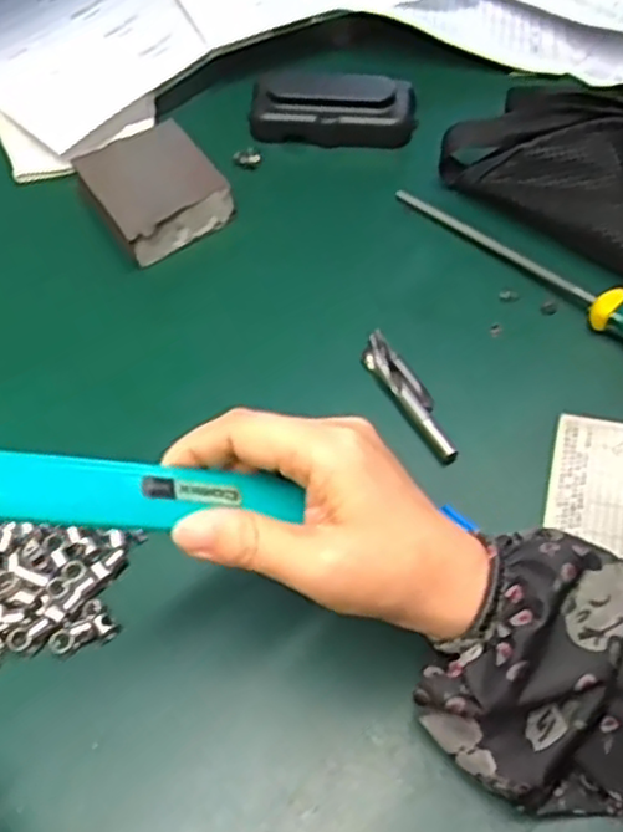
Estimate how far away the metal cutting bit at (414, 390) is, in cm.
43.3
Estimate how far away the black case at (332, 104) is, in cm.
52.6
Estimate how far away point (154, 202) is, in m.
0.48
